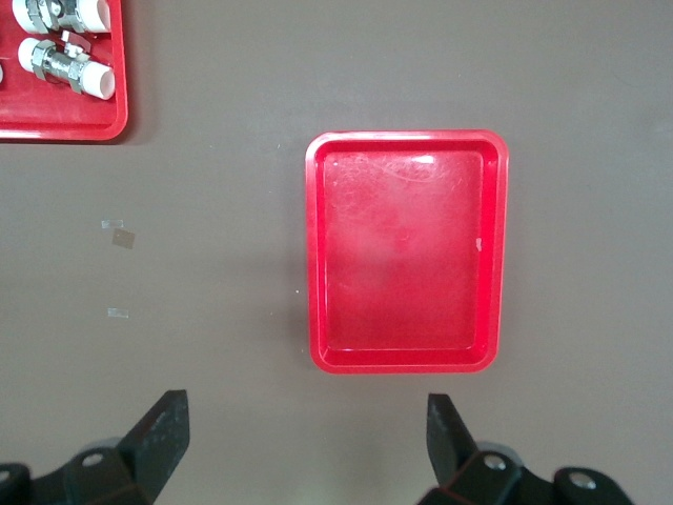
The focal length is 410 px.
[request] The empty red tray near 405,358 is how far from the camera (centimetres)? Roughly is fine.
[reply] Approximately 58 cm.
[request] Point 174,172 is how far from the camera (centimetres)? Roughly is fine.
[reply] Approximately 56 cm.
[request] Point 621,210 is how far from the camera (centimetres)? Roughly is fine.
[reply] Approximately 56 cm.
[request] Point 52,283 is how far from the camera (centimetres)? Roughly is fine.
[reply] Approximately 59 cm.
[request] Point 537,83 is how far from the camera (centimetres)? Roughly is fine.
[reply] Approximately 53 cm.
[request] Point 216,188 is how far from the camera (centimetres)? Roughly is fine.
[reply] Approximately 57 cm.
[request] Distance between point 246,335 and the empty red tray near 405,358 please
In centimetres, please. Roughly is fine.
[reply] Approximately 23 cm.
